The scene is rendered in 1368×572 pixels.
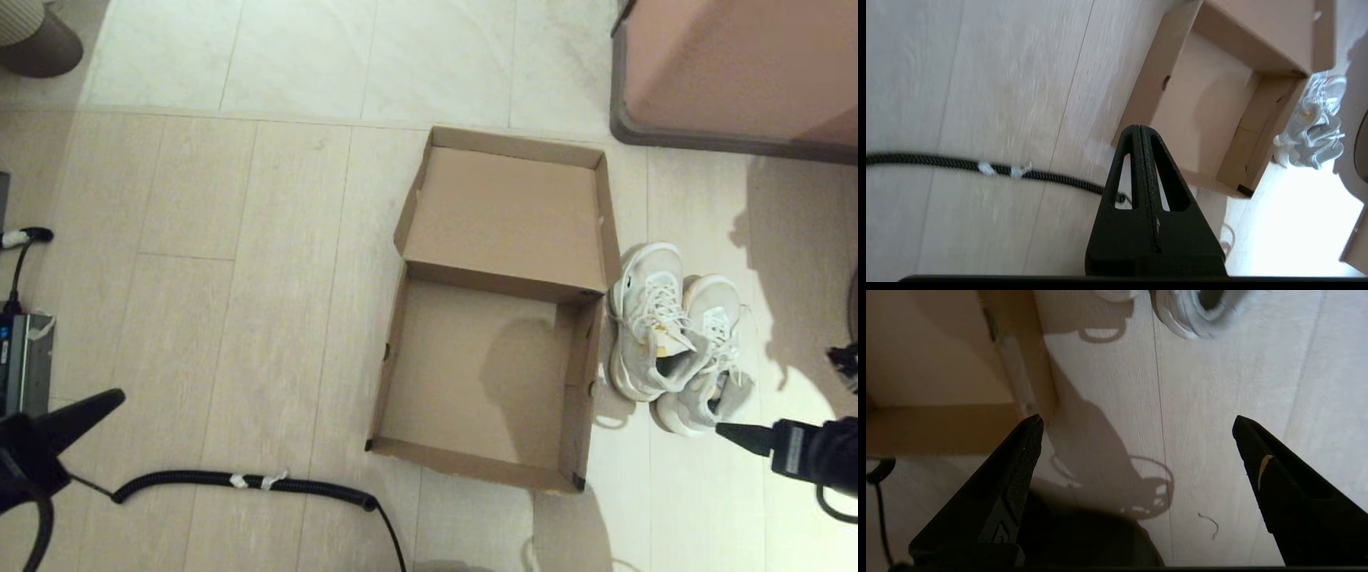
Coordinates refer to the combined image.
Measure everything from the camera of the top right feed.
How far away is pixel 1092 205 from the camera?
0.603 meters

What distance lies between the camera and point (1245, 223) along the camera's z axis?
0.803m

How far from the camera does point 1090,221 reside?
61.3cm

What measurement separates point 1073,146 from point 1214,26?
0.380 meters

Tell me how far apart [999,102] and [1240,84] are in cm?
56.8

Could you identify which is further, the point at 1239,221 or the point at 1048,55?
the point at 1239,221

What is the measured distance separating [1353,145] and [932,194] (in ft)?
4.165

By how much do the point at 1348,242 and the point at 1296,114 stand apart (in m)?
0.802

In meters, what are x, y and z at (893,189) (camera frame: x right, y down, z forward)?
(-0.407, 0.085, 0.473)

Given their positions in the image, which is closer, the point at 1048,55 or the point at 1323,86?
the point at 1048,55

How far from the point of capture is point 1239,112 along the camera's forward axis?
0.662 metres

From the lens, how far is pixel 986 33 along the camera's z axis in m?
0.455

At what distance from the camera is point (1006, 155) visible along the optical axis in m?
0.523

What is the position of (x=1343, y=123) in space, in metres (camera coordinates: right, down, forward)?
(0.774, -0.067, 0.843)

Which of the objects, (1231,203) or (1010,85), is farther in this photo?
(1231,203)

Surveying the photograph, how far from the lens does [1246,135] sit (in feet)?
2.077

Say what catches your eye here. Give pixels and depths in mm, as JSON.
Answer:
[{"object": "box", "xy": [1199, 110], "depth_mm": 626}]

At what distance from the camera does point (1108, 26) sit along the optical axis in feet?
1.660
